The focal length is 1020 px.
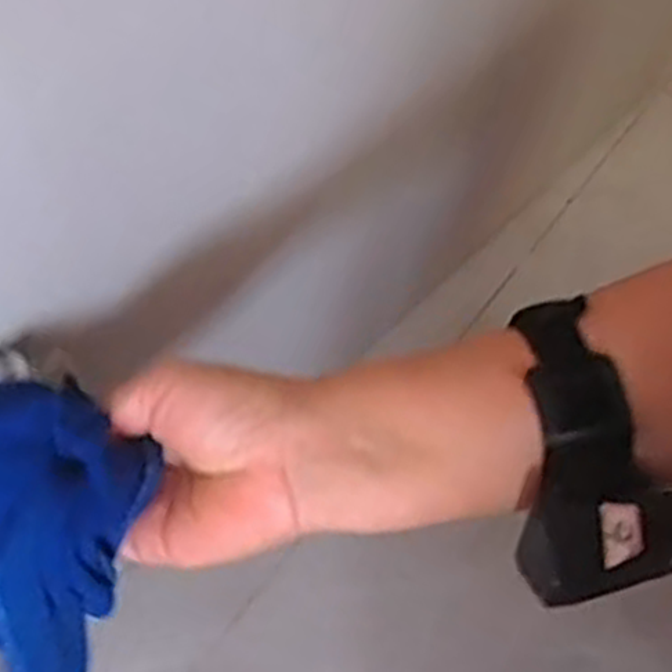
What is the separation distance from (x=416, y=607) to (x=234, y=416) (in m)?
0.330

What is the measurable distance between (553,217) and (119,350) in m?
0.457

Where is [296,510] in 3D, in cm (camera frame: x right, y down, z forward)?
(-1.5, 6.7, 40.8)

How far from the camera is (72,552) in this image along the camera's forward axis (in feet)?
1.332

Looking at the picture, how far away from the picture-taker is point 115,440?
0.426 meters

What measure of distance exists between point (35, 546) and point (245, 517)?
0.081 metres

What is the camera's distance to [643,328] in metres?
0.394

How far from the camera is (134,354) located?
1.657 feet

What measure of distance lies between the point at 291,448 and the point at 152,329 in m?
0.135

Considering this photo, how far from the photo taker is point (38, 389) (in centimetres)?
41.8

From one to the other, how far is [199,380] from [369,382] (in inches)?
2.71

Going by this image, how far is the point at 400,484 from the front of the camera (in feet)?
1.326

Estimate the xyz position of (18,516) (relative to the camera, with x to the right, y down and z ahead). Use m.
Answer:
(-0.121, 0.067, 0.403)

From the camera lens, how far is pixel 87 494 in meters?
0.408

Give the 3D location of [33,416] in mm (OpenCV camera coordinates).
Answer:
(-118, 31, 409)

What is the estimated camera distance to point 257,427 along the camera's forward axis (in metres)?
0.408

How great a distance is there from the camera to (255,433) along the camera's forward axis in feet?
1.336
